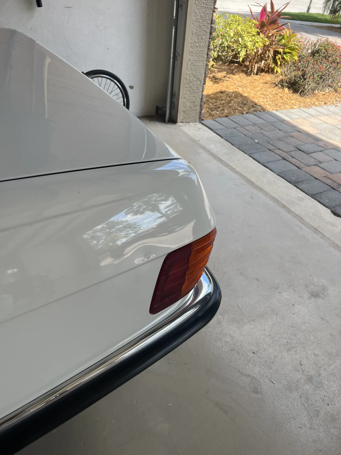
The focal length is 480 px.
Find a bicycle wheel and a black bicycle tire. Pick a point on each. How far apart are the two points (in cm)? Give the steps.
Bicycle wheel: at (110, 85), depth: about 507.3 cm
Black bicycle tire: at (115, 79), depth: about 484.7 cm
Gap in the image plane: about 7.3 cm
Depth gap = 507.3 - 484.7 = 22.6 cm
Straight-line distance = sqrt(gap in the image plane^2 + depth gap^2) = sqrt(7.3^2 + 22.6^2) = 23.7 cm
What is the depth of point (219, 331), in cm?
328.5
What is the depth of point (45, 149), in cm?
233.7
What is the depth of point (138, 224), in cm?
226.6
